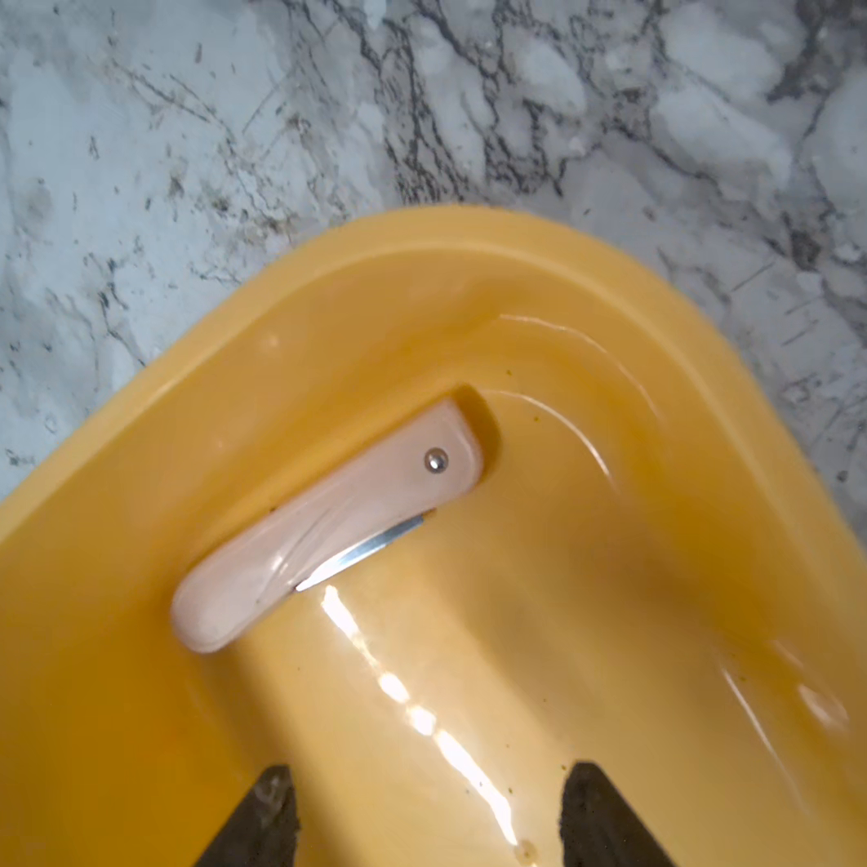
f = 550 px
In the plane at right angles to the fingers, the tool must move to align with the pale beige handle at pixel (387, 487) by 0.8 cm to the left and 2.6 cm up.
Along the tool axis, the pale beige handle sits beyond the tool tip by 6.1 cm.
